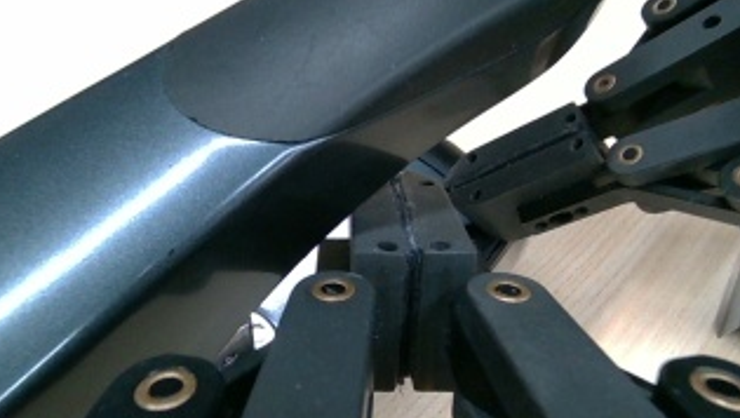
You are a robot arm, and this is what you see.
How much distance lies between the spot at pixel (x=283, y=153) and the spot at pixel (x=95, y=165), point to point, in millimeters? 23 millimeters
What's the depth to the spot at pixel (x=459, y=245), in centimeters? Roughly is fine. 8 centimeters
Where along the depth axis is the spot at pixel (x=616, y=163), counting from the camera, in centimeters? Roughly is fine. 11 centimeters
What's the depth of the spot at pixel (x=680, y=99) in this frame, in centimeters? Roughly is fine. 12 centimeters
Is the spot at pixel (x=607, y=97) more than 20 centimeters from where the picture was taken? Nope
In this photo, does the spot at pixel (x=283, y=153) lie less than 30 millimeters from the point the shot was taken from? Nope
